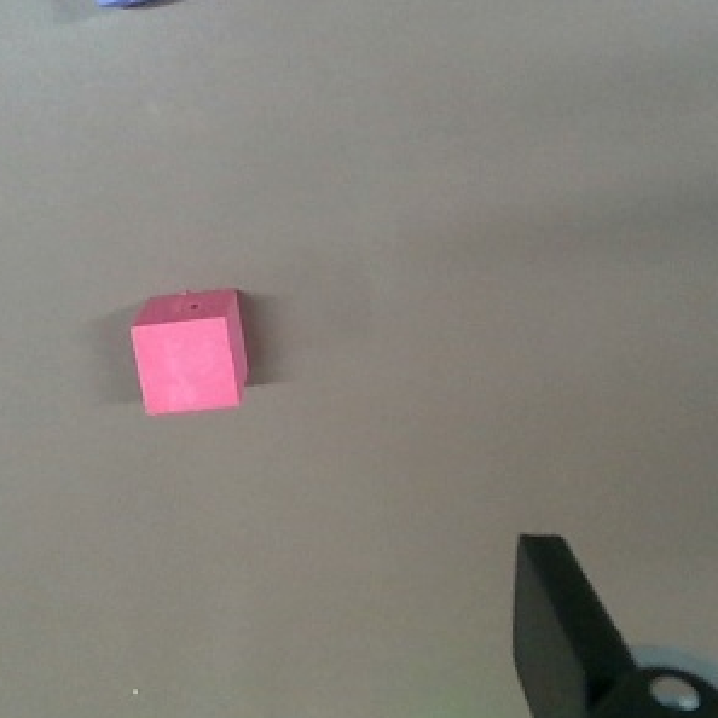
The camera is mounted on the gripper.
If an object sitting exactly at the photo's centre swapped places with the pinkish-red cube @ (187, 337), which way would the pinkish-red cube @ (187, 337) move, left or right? Right
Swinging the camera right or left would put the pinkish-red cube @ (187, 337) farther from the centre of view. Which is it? Right
